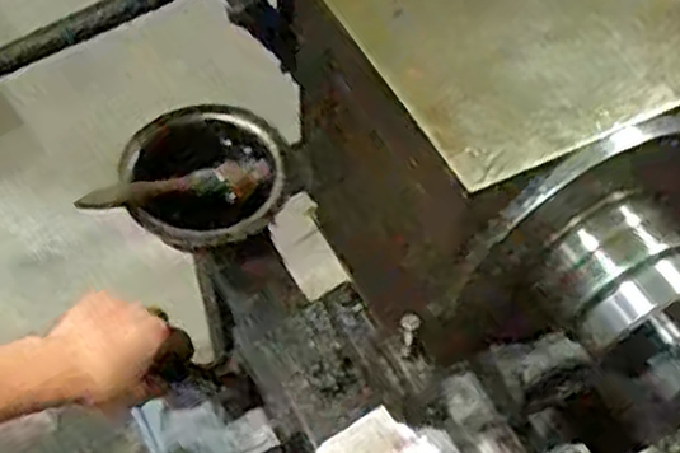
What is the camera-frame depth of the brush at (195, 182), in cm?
71.1
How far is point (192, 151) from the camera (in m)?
0.705
